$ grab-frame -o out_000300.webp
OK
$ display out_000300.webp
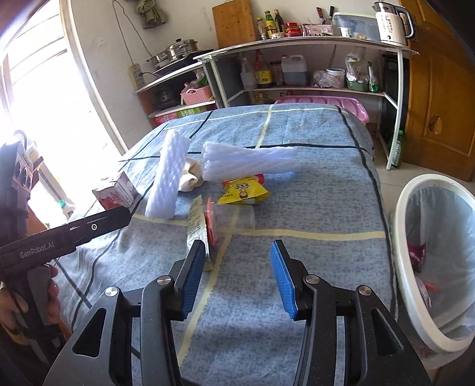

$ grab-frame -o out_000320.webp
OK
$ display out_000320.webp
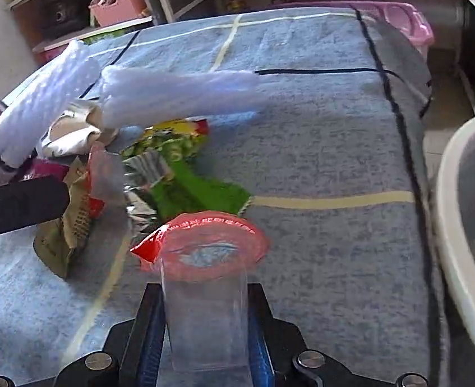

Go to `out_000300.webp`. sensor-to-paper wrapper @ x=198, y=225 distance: 174 mm
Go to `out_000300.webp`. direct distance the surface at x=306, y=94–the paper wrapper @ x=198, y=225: 1193 mm
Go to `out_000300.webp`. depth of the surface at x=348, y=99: 839 mm
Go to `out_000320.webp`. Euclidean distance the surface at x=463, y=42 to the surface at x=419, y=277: 1355 mm
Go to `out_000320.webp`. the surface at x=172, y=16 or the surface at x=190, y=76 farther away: the surface at x=172, y=16
